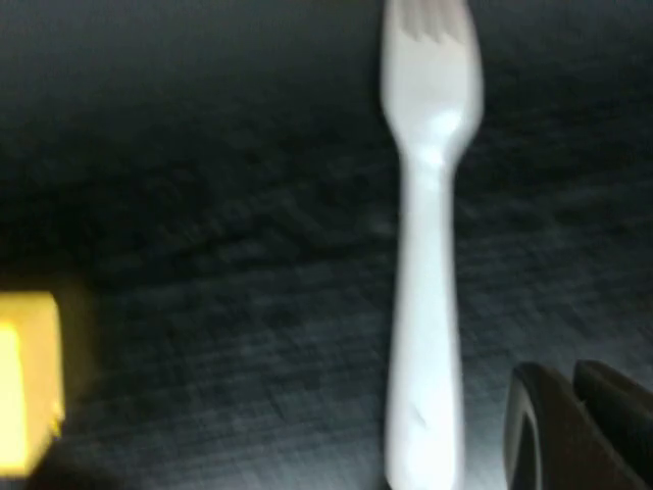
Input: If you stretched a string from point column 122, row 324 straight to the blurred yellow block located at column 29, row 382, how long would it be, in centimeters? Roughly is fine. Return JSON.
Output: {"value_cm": 4}
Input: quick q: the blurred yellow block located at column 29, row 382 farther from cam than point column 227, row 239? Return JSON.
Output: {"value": false}
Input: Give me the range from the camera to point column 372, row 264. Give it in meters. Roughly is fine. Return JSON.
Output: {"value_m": 0.22}
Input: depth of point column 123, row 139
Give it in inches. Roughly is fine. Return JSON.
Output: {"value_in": 8}
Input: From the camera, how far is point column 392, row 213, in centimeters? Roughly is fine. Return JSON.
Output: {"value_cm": 21}
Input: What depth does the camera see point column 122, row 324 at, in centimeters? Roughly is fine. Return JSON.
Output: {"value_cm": 20}
